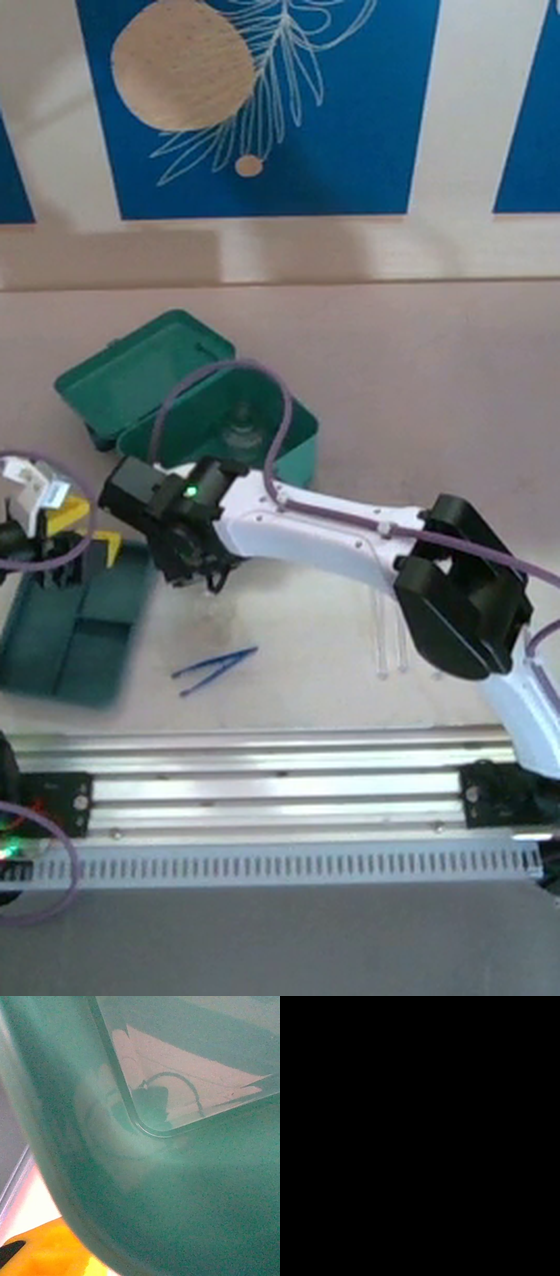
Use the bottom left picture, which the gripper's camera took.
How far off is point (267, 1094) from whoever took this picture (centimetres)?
14.3 cm
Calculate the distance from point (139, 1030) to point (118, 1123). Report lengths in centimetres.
5.9 cm
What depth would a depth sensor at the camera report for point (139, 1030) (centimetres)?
14.0 cm
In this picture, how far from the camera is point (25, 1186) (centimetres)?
15.8 cm
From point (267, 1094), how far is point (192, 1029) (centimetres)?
6.3 cm
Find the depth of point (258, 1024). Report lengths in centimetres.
13.7 cm
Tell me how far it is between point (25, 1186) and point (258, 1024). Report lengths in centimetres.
18.5 cm
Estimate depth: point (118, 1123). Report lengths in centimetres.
15.1 cm
